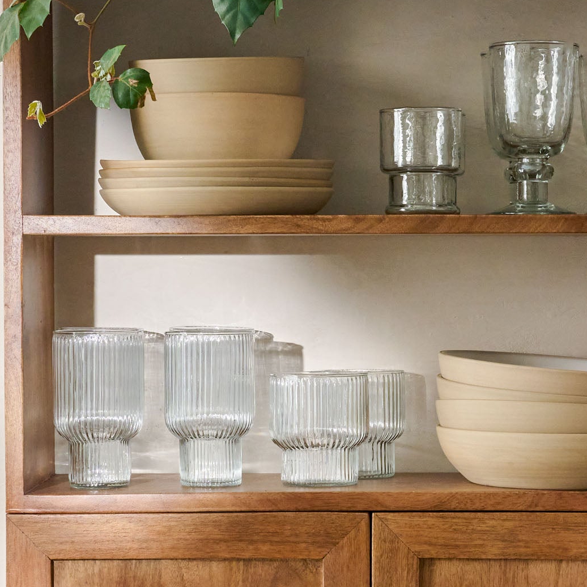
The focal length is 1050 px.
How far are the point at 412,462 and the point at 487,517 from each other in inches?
10.1

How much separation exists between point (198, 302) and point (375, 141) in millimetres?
348

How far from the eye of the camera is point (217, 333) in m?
1.39

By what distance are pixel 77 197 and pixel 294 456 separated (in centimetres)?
51

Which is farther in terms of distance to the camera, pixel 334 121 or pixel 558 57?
pixel 334 121

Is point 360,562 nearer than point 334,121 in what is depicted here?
Yes

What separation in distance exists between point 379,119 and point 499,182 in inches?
7.7

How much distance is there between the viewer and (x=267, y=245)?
5.09ft

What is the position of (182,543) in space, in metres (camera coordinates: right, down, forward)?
(-0.14, 0.31, 1.29)

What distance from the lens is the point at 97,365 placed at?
4.53 ft

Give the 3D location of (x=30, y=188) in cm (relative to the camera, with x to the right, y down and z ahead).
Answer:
(-33, -13, 139)

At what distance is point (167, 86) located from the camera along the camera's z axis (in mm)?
1359

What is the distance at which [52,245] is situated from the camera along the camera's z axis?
1562mm

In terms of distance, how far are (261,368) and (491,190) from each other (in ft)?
1.39

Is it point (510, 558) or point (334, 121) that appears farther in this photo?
point (334, 121)

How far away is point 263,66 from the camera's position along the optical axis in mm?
1368

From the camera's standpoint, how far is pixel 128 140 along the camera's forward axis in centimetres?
157

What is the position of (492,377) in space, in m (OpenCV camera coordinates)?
(0.25, 0.10, 1.30)

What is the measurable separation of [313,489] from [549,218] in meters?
0.45

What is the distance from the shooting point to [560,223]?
1.26 metres

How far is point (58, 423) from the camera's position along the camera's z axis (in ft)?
4.54
